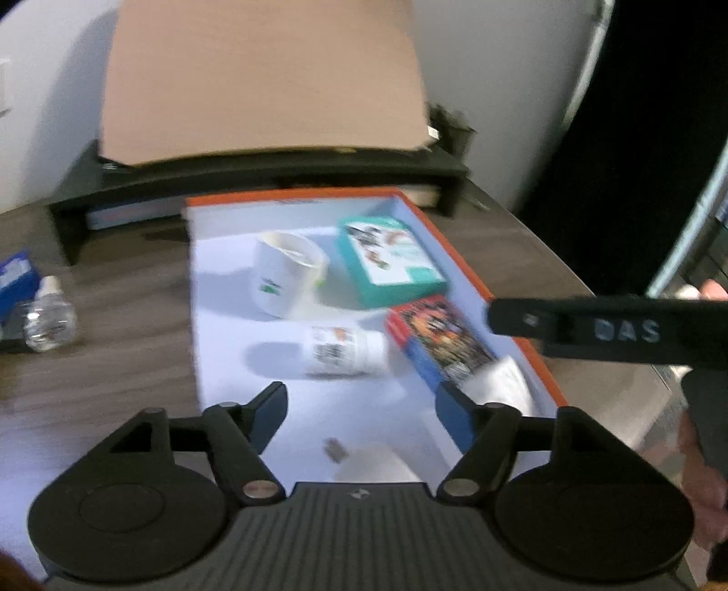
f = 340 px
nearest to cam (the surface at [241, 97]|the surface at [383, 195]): surface at [241, 97]
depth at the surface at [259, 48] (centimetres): 28.0
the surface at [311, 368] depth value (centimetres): 22.0
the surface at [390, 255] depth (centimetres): 30.0
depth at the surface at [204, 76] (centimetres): 26.4
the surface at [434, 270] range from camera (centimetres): 29.8
